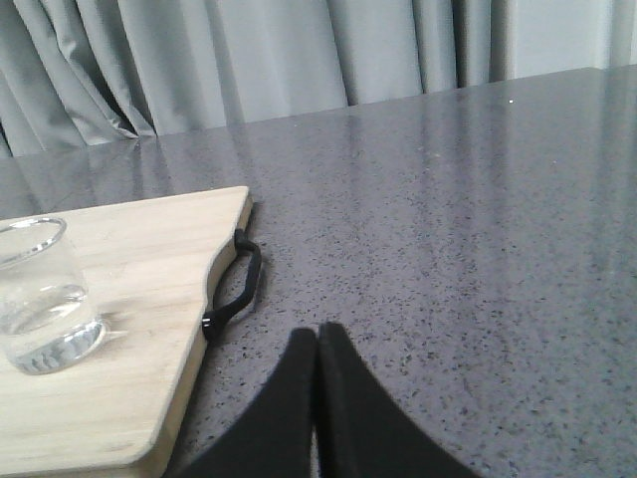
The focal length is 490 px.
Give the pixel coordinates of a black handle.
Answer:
(240, 285)

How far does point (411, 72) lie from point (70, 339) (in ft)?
1.98

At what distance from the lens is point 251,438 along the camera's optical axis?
7.0 cm

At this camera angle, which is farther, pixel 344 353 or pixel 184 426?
pixel 184 426

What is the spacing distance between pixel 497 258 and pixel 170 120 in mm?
583

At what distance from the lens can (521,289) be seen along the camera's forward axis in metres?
0.26

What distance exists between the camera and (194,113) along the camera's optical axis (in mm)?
750

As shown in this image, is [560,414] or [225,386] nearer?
[560,414]

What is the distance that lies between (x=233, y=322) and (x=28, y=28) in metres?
0.62

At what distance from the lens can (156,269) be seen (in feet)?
1.02

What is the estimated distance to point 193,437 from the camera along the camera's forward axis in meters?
0.21

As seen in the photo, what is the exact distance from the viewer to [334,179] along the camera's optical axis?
0.46 metres

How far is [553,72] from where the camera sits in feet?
2.33

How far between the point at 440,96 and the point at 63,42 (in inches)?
20.55

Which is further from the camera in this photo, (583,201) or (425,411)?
(583,201)

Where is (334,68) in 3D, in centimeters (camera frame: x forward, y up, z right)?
(71.0, 23.3, 1.8)

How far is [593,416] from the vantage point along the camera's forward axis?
187mm

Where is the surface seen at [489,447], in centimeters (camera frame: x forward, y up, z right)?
(18.2, -8.1, 6.2)
